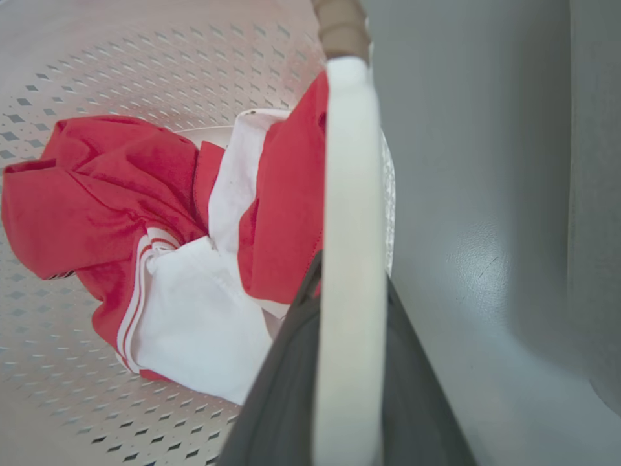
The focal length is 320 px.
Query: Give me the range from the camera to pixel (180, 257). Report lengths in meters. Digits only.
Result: 0.177
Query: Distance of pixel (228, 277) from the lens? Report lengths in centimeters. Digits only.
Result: 17.2
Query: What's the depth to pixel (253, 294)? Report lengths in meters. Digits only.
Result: 0.159
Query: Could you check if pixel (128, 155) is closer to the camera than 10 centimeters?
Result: no
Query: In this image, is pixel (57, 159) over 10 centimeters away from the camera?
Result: yes
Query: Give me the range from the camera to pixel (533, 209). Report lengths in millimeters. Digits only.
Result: 239
